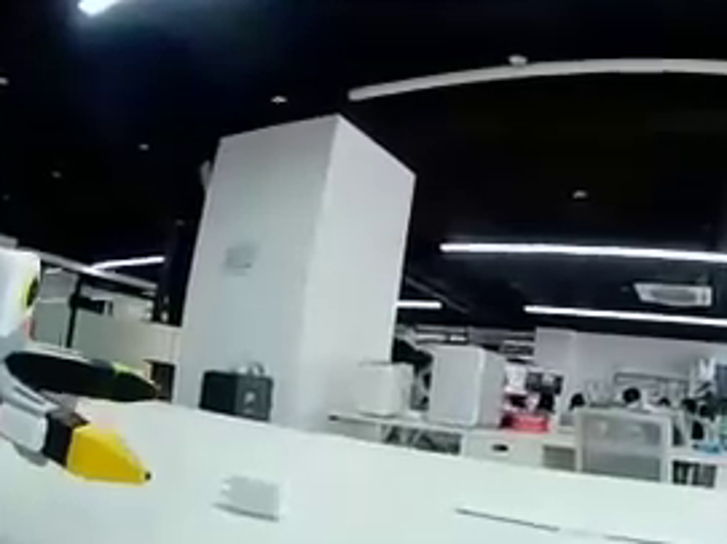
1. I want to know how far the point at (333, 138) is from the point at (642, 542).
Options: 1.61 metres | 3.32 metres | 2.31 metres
3.32 metres
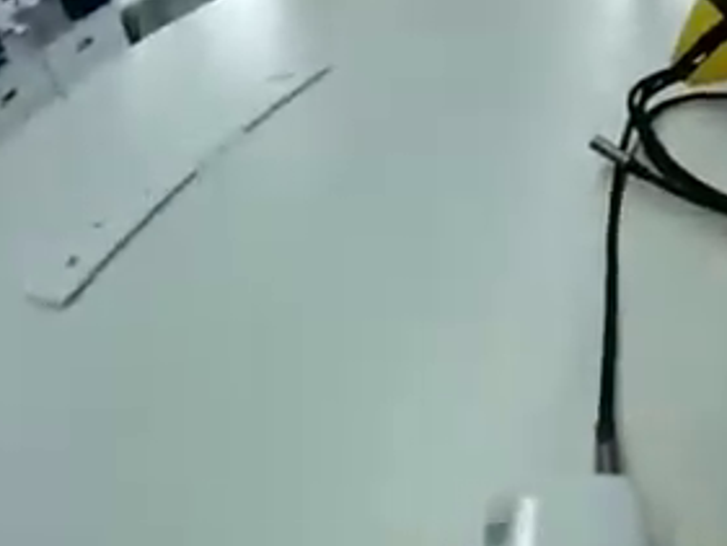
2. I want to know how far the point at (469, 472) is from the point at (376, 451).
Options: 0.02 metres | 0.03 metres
0.03 metres
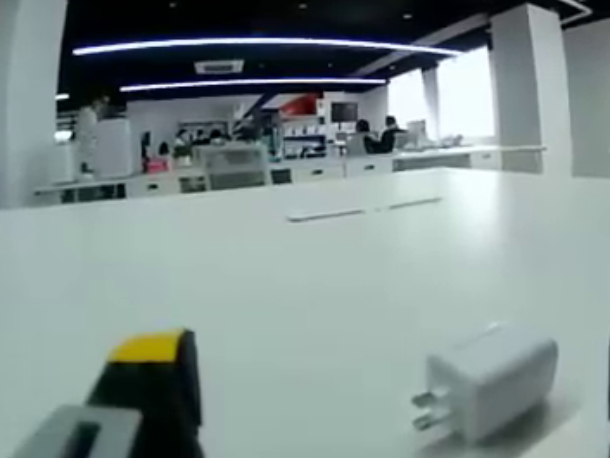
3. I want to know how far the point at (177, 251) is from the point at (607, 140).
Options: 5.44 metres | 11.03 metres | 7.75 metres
5.44 metres
